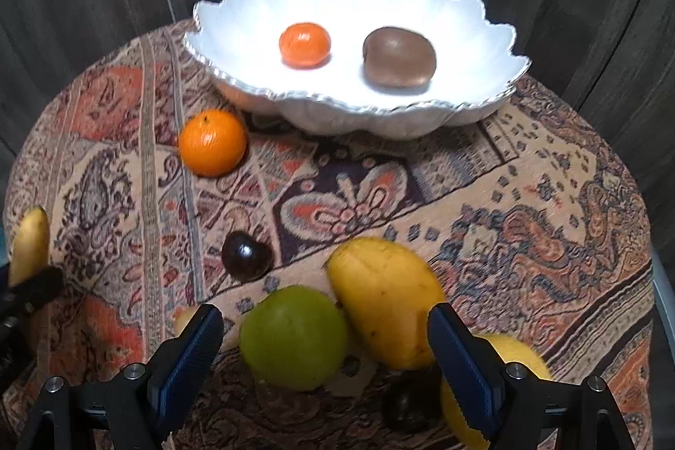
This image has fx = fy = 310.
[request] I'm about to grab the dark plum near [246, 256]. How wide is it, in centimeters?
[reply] 2.8 centimeters
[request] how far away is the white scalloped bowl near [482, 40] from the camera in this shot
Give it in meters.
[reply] 0.233 meters
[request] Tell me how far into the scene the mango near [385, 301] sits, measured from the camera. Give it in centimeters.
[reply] 13.5 centimeters
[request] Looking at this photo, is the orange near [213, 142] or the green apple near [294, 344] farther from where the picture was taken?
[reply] the orange
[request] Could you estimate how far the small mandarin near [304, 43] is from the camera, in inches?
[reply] 9.1 inches
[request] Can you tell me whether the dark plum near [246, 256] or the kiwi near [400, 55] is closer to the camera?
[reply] the dark plum
